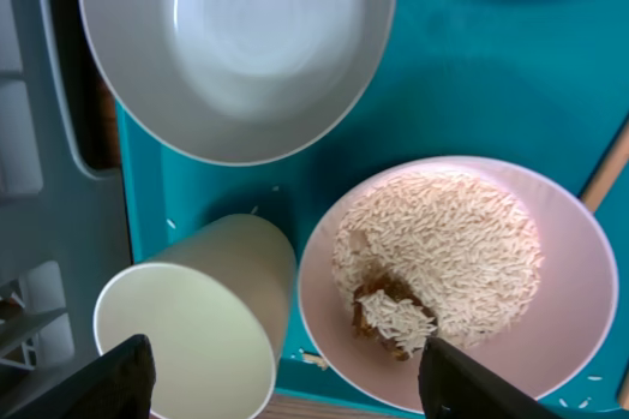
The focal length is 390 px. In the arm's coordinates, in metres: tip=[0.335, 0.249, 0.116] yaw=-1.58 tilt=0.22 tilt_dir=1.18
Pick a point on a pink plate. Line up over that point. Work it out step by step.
Pink plate: at (540, 353)
Going straight down, the gripper lands at: (322, 236)
Offset right in the picture ≈ 0.096 m
Offset up in the picture ≈ -0.047 m
Picture right, in the arm's axes = (cos(yaw), sin(yaw)) = (cos(-1.58), sin(-1.58)) = (-0.009, -1.000)
Picture up, in the arm's axes = (-sin(yaw), cos(yaw)) = (1.000, -0.009)
Move = offset right × picture right + offset up × picture up = 0.096 × (-0.009, -1.000) + (-0.047) × (1.000, -0.009) = (-0.048, -0.096) m
Target = tip + move = (0.335, 0.249) + (-0.048, -0.096) = (0.287, 0.153) m
Distance to move = √((-0.048)² + (-0.096)²) = 0.107 m
Lined up before moving (within 0.02 m)? 0.107 ≥ 0.02, so no
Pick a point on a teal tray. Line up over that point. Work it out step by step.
Teal tray: at (510, 82)
Going straight down, the gripper lands at: (322, 236)
Offset right in the picture ≈ 0.074 m
Offset up in the picture ≈ 0.063 m
Picture right, in the arm's axes = (cos(yaw), sin(yaw)) = (cos(-1.58), sin(-1.58)) = (-0.009, -1.000)
Picture up, in the arm's axes = (-sin(yaw), cos(yaw)) = (1.000, -0.009)
Move = offset right × picture right + offset up × picture up = 0.074 × (-0.009, -1.000) + 0.063 × (1.000, -0.009) = (0.062, -0.075) m
Target = tip + move = (0.335, 0.249) + (0.062, -0.075) = (0.397, 0.174) m
Distance to move = √(0.062² + (-0.075)²) = 0.097 m
Lined up before moving (within 0.02 m)? 0.097 ≥ 0.02, so no
